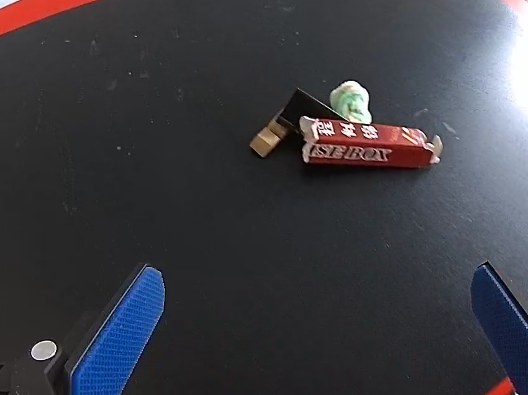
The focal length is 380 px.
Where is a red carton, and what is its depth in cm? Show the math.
Position in the image: (332, 140)
Edges: (368, 165), (371, 125)
Apparent size = √((371 − 368)² + (165 − 125)²) = 40 px
Real size ≈ 2.5 cm
Distance from the camera = focal length × real size ÷ apparent size = 380 × 2.5 ÷ 40 = 23.8 cm
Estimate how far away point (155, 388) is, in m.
0.149
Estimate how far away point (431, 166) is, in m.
0.250
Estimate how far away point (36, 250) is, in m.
0.175
